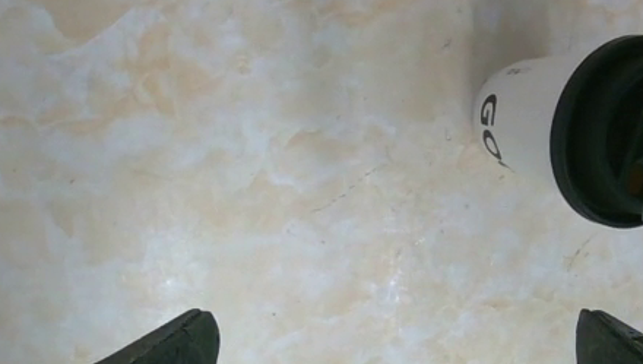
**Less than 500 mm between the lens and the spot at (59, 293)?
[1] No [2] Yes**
[2] Yes

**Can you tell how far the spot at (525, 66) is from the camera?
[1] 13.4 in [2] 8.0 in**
[1] 13.4 in

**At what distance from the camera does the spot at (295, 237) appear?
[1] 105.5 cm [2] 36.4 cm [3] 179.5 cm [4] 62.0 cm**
[2] 36.4 cm

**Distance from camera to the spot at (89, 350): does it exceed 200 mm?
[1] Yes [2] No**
[1] Yes

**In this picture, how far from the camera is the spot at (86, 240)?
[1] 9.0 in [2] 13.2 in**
[2] 13.2 in

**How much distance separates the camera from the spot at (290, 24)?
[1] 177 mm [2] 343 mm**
[2] 343 mm

